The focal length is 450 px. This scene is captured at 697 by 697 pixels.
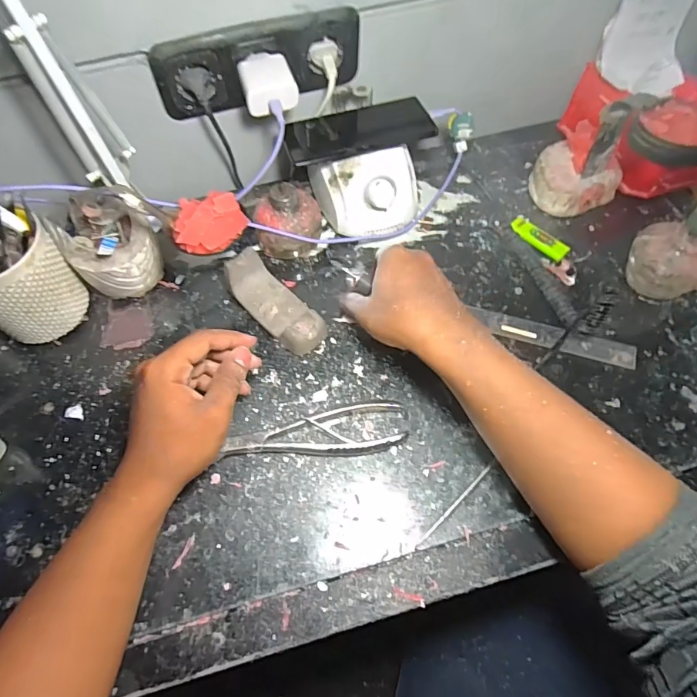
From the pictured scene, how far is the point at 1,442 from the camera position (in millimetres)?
391

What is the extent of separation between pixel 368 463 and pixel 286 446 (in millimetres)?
74

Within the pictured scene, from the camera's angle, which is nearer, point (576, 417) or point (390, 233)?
point (576, 417)

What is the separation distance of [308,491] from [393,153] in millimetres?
358

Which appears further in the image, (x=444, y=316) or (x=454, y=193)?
(x=454, y=193)

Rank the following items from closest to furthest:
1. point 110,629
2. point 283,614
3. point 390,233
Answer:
point 110,629 → point 283,614 → point 390,233

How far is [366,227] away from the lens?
50.2cm

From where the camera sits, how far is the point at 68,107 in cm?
37.0

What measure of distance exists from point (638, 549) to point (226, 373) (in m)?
0.30

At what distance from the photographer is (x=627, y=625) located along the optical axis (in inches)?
12.09

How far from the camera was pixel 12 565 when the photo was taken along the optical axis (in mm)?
355

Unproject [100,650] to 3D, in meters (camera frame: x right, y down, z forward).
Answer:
(-0.165, 0.200, 0.296)

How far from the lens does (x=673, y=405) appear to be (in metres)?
0.44

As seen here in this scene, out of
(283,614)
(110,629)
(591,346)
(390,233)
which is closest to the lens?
(110,629)

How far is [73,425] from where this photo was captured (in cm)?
41.0

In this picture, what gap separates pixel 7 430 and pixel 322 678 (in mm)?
484

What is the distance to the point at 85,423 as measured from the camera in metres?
0.41

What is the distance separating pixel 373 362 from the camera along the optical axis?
45.2 centimetres

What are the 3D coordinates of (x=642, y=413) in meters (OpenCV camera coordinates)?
(0.266, 0.059, 0.435)

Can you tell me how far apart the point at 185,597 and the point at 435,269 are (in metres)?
0.34

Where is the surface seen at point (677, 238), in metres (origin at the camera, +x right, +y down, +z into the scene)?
(0.308, -0.105, 0.447)

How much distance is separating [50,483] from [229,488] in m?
0.16

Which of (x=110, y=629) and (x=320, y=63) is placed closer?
(x=110, y=629)
